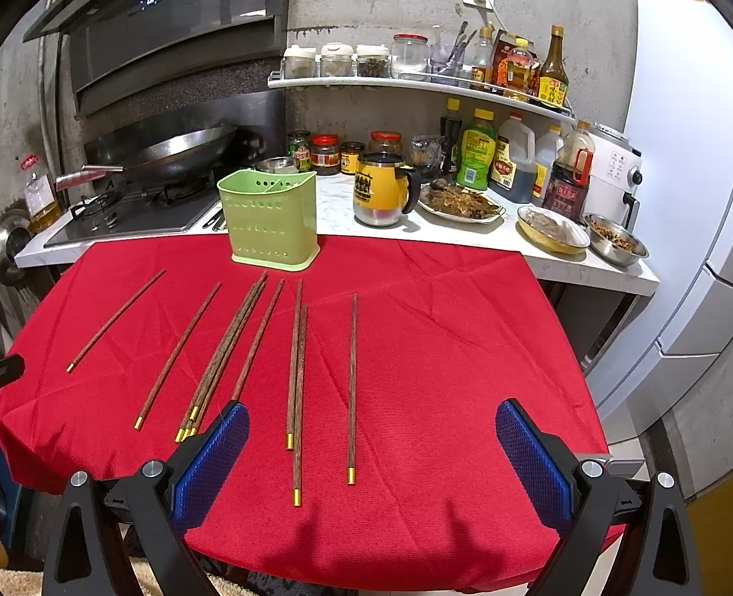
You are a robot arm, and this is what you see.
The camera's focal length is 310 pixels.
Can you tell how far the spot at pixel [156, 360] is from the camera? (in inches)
Approximately 12.3 inches
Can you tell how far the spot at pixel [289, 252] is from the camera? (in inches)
Approximately 17.4 inches
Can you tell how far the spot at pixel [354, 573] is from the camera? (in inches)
Approximately 6.6 inches
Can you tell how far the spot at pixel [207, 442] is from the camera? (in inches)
Approximately 3.0 inches
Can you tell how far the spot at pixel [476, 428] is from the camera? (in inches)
Approximately 10.7 inches
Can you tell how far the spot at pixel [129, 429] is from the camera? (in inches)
Approximately 9.4 inches
